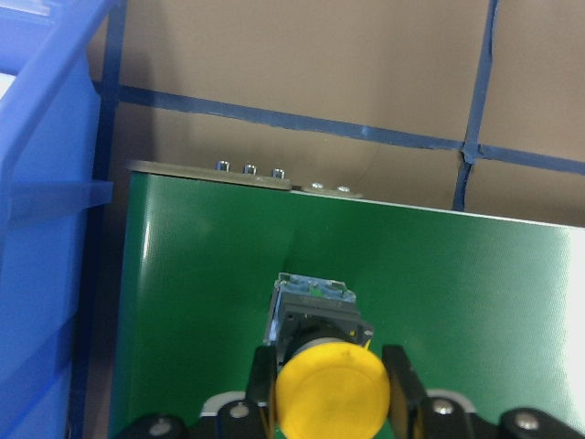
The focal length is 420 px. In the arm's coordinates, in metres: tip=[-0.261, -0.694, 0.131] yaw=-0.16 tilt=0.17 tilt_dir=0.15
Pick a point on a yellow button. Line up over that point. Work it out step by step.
Yellow button: pixel (332, 392)
Spot straight below the gripper: (328, 373)
Error right in the image: about -0.006 m
Error up in the image: about 0.008 m, after correcting for the viewing angle (in raw pixels, the point is below the landing spot)
Image right, in the arm's axes = (cos(yaw), sin(yaw)) = (cos(-0.16), sin(-0.16)) = (0.987, -0.159)
Image up, in the arm's axes = (-sin(yaw), cos(yaw)) = (0.159, 0.987)
Move = error right * image right + error up * image up = -0.006 * (0.987, -0.159) + 0.008 * (0.159, 0.987) = (-0.005, 0.009) m
Target = tip + move = (-0.261, -0.694) + (-0.005, 0.009) = (-0.266, -0.685) m
Length of the move = sqrt((-0.005)^2 + 0.009^2) = 0.010 m
Lined up already (within 0.02 m)? 0.010 < 0.02, so yes
